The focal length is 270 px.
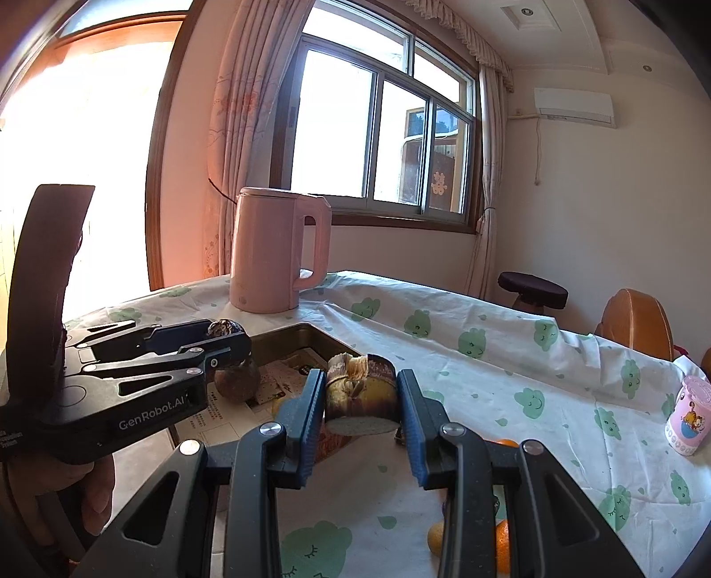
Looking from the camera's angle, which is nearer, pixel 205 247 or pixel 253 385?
pixel 253 385

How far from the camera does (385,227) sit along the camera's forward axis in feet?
5.113

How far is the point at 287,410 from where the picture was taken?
8.8 centimetres

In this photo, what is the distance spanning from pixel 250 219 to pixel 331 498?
413 millimetres

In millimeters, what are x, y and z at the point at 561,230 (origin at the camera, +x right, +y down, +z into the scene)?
(1745, -650, 1814)

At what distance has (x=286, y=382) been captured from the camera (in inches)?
11.39

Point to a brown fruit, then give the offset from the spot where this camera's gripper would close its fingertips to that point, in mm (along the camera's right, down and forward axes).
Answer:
(237,384), offset (-114, 37, 100)

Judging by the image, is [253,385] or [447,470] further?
[253,385]

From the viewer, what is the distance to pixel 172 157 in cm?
75.5

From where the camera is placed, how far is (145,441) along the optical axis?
166mm

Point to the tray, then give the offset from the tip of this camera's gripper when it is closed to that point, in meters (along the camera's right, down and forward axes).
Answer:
(285, 343), offset (-0.091, 0.008, 0.194)

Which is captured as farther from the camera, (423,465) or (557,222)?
(557,222)

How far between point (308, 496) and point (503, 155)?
262.8cm

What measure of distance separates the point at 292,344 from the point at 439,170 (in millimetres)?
1967

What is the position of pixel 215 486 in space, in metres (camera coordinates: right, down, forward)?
(-0.043, 0.054, 0.060)

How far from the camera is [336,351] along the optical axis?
1.008 ft

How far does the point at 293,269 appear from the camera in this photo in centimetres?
46.8

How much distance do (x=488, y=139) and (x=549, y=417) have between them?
2.312 m

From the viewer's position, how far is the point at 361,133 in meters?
1.349
